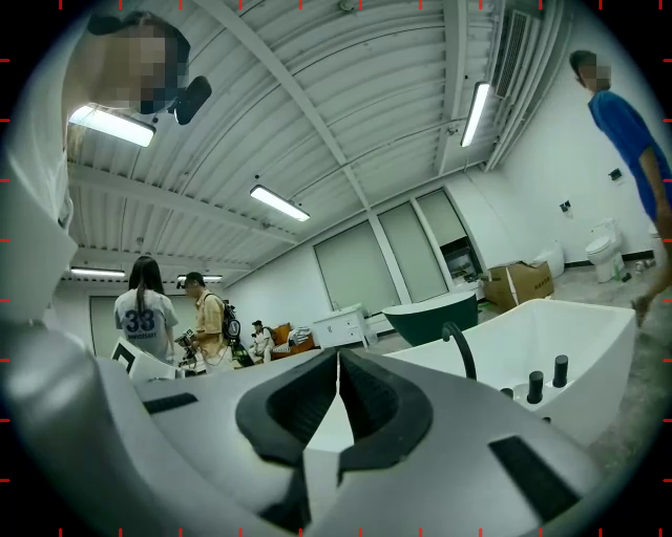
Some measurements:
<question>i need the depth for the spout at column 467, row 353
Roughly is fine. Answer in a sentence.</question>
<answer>The camera is separated from the spout at column 467, row 353 by 0.3 m.</answer>
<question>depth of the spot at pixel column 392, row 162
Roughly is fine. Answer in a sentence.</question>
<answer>Along the camera's viewing axis, the spot at pixel column 392, row 162 is 2.4 m out.</answer>
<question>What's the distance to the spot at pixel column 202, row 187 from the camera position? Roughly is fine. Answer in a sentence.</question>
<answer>The distance between the lens and the spot at pixel column 202, row 187 is 1.6 m.</answer>
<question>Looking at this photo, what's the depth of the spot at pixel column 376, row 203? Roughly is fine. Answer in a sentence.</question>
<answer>The camera depth at the spot at pixel column 376, row 203 is 3.3 m.</answer>
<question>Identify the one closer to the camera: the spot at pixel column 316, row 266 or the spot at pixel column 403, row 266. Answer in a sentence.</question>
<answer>For the spot at pixel column 316, row 266 versus the spot at pixel column 403, row 266, closer to the camera is the spot at pixel column 403, row 266.</answer>
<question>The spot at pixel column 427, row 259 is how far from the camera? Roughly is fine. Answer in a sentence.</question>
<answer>The image puts the spot at pixel column 427, row 259 at a depth of 3.1 m.</answer>
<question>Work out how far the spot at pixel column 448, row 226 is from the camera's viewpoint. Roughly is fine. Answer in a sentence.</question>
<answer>The spot at pixel column 448, row 226 has a depth from the camera of 3.0 m.</answer>
